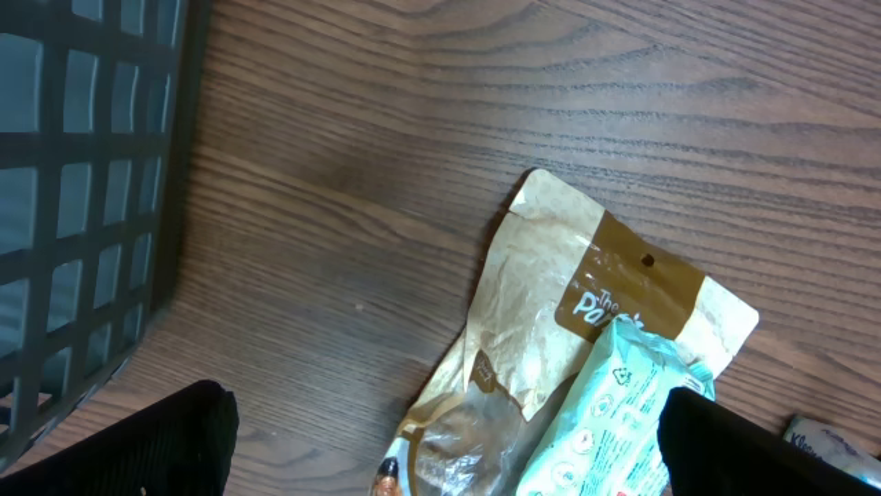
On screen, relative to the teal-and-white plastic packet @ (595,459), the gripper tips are higher.
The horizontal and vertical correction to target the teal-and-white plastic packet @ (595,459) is 75 mm to the right and 113 mm down.
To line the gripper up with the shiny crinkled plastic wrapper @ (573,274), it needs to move 65 mm to the right.
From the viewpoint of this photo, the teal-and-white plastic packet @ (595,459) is 214 mm away.
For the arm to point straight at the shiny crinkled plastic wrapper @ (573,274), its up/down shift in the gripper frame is 36 mm down.
